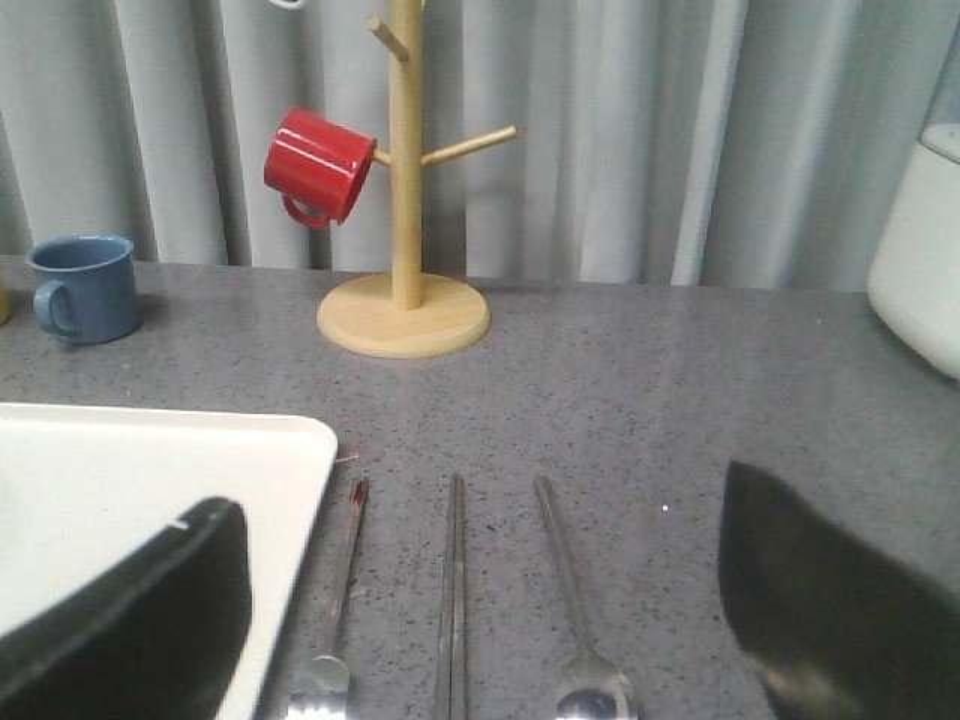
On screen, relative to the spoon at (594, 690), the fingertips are higher.
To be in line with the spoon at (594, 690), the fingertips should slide 1.9 in to the right.
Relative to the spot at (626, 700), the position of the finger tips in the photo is higher.
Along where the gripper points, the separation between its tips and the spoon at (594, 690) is 6.2 in.
